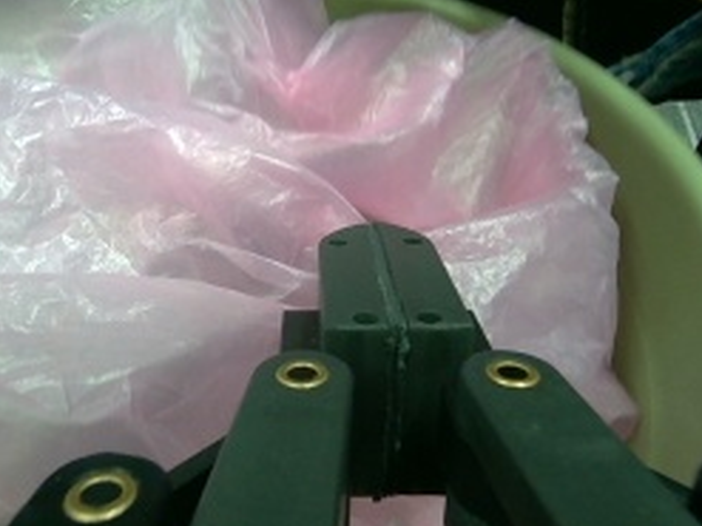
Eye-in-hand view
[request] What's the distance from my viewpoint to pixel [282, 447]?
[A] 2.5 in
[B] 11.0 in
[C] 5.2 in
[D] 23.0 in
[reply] [A] 2.5 in
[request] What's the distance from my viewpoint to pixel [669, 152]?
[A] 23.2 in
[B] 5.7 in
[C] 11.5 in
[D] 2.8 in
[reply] [B] 5.7 in
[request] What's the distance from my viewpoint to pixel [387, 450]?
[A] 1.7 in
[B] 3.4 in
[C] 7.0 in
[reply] [B] 3.4 in
